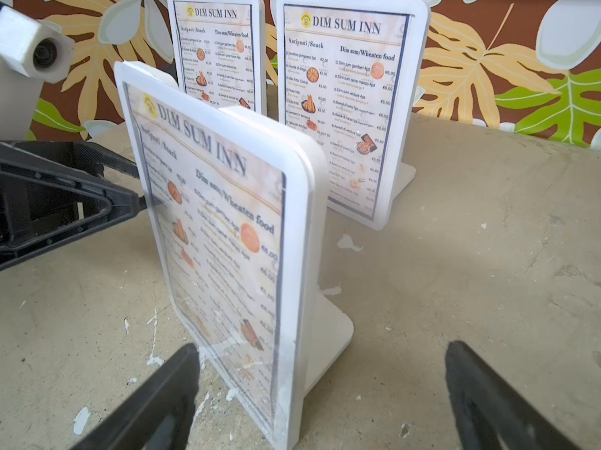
Operator: Test item: indicate whether the menu at 343,47 is located left or right of the gripper.
1: left
2: right
Robot: 2
Operator: How much farther forward along the tool axis is the menu at 343,47 than the fingertips?
1: 25 centimeters
2: 16 centimeters
Robot: 1
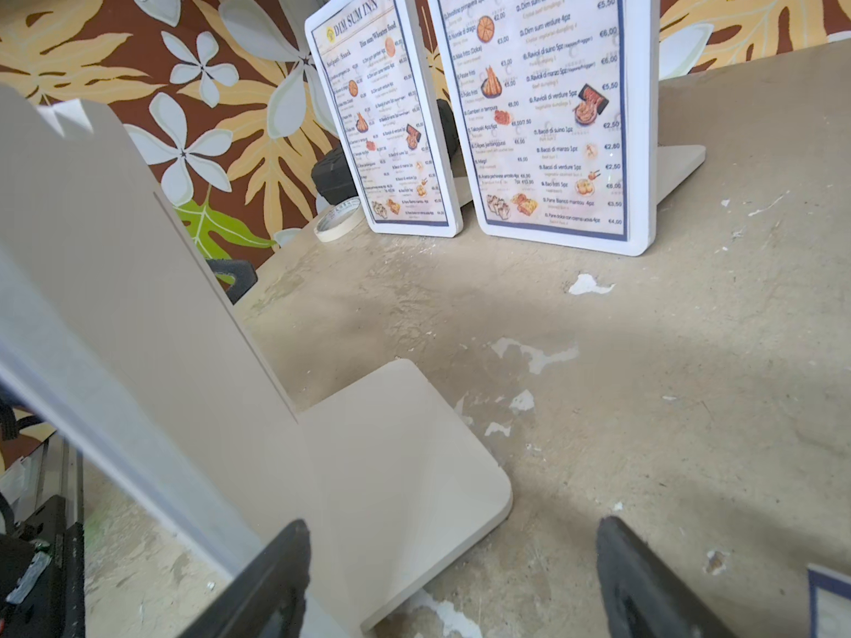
Operator: Test item: indicate whether the menu at 532,51 is located left or right of the gripper.
1: right
2: left
Robot: 1
Operator: How much farther forward along the tool axis is the menu at 532,51 than the fingertips?
1: 23 centimeters
2: 38 centimeters
Robot: 1
